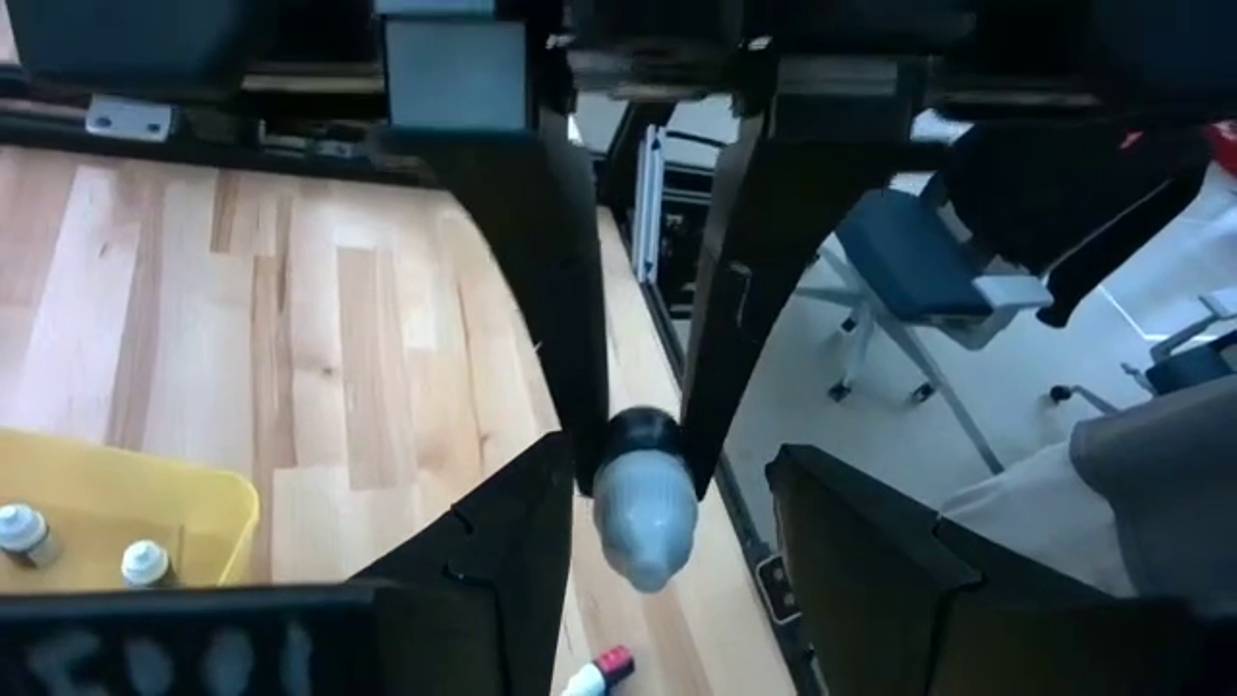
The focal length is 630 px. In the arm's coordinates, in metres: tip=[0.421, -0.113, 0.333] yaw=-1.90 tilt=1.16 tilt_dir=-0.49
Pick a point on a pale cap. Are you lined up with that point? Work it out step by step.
Pale cap: pixel (644, 513)
Where the gripper would land if it went straight down: (682, 462)
Gap right in the picture ≈ -0.008 m
Gap up in the picture ≈ -0.012 m
Picture right, in the arm's axes = (cos(yaw), sin(yaw)) = (cos(-1.90), sin(-1.90)) = (-0.323, -0.946)
Picture up, in the arm's axes = (-sin(yaw), cos(yaw)) = (0.946, -0.323)
Move = gap right × picture right + gap up × picture up = -0.008 × (-0.323, -0.946) + (-0.012) × (0.946, -0.323) = (-0.009, 0.011) m
New position = tip + move = (0.421, -0.113) + (-0.009, 0.011) = (0.412, -0.102) m
Distance to move = √((-0.009)² + 0.011²) = 0.014 m
Lined up (within 0.02 m)? 0.014 < 0.02, so yes
